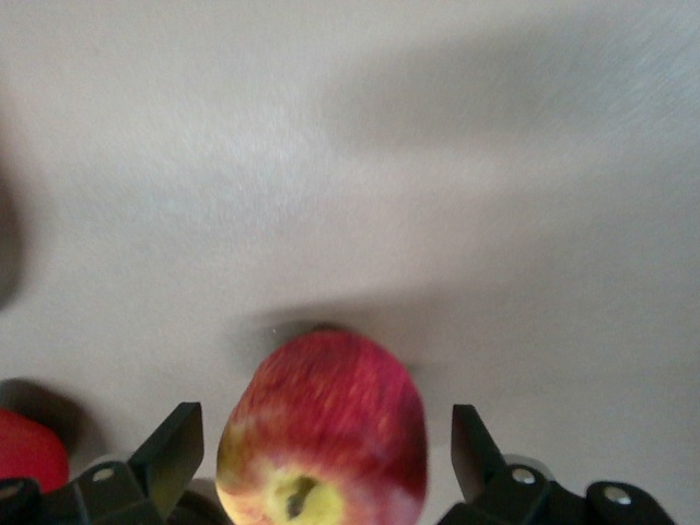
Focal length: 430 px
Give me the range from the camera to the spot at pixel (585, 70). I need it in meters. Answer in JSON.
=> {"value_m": 0.137}
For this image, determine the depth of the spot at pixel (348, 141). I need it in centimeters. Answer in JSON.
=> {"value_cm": 15.3}
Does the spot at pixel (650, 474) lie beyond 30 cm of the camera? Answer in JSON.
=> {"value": false}
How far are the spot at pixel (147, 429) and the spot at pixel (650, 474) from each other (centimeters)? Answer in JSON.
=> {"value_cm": 22.9}
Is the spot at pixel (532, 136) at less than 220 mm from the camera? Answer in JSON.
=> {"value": true}
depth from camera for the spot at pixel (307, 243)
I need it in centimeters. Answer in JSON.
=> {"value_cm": 16.7}
